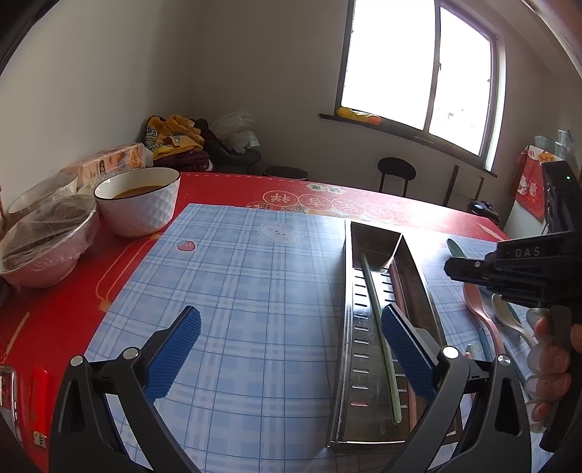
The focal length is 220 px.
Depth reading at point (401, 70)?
About 1018 mm.

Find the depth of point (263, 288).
About 236 mm.

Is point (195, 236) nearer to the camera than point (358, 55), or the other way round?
Point (195, 236).

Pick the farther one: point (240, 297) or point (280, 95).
Point (280, 95).

